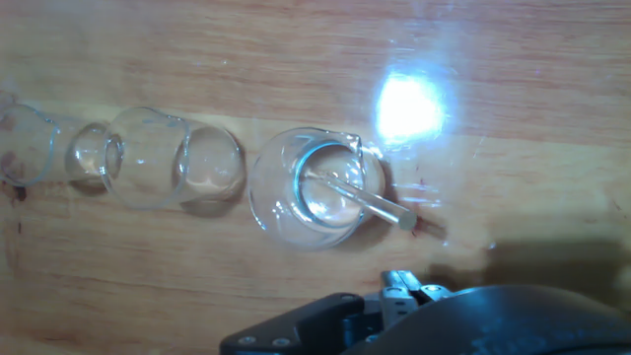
> Need depth of point column 225, row 195 from the camera.
Options: 8.4 inches | 17.4 inches | 4.1 inches
17.4 inches
> How far is point column 459, row 145 from me, looking through this camera?
Options: 9.5 inches | 23.4 inches | 14.9 inches
14.9 inches
> depth from camera for point column 578, row 41
Options: 63.5 inches | 13.9 inches | 29.7 inches
13.9 inches
> I need the depth offset of point column 182, row 325 relative to point column 402, row 151, please.
Options: 5.2 inches | 1.2 inches | 2.5 inches
2.5 inches
> How far away does point column 367, row 240 sit from the point where this was shot?
Options: 63.9 inches | 15.9 inches | 31.9 inches
15.9 inches
> Give the depth of point column 483, row 245 relative to the camera.
Options: 9.3 inches | 23.6 inches | 14.8 inches | 37.6 inches
14.8 inches
> Estimate the real-world distance between point column 182, row 325 and point column 225, row 195.
Options: 13.3 inches | 8.6 inches | 5.6 inches
5.6 inches
> How far is point column 367, row 240 located from point column 578, row 41?
Options: 9.3 inches | 5.7 inches
9.3 inches
